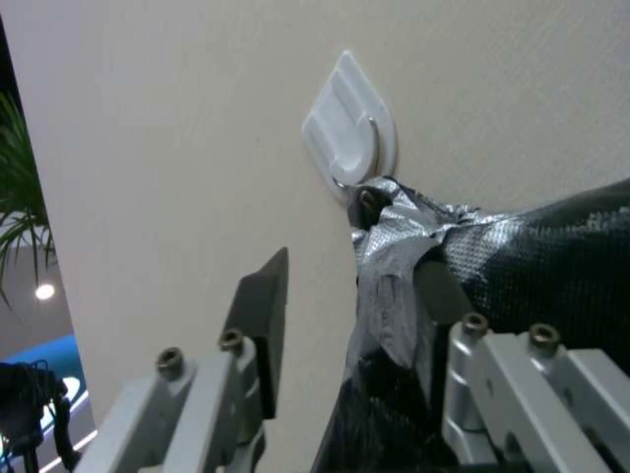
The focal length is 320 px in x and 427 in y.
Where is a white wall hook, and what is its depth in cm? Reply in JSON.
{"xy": [350, 130], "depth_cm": 14.9}
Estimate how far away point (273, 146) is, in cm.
19.0
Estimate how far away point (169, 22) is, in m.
0.266
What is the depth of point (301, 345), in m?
0.185
